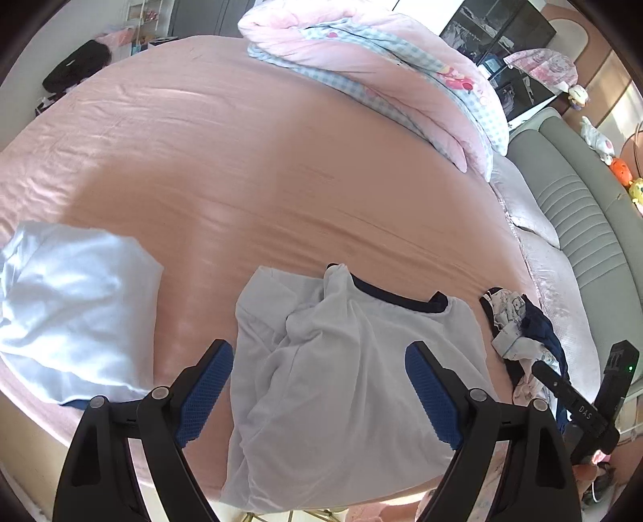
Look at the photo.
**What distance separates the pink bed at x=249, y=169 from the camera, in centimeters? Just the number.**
32.3

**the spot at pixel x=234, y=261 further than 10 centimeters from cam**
yep

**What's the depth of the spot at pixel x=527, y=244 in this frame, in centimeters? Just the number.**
60.5

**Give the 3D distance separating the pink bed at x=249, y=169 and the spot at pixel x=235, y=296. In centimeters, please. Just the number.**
19.6

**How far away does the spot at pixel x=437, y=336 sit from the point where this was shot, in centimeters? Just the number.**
26.2

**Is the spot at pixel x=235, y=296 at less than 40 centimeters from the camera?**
yep

